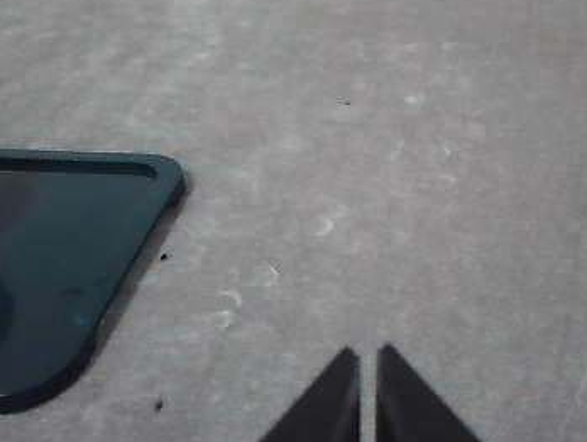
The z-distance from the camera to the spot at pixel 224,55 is 52 centimeters.
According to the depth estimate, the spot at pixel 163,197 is 37 centimeters from the camera.
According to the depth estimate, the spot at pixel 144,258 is 34 centimeters from the camera.
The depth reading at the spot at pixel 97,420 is 27 centimeters.
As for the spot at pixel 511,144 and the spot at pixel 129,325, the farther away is the spot at pixel 511,144.
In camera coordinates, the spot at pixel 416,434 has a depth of 9 centimeters.
